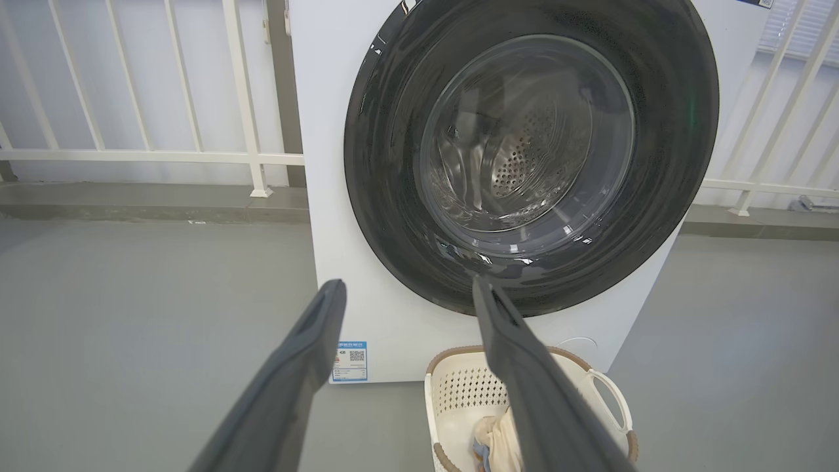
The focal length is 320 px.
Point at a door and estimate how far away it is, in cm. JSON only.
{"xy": [394, 216], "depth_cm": 42.5}
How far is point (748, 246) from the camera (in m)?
1.270
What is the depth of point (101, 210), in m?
1.065
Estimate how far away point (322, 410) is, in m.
0.554
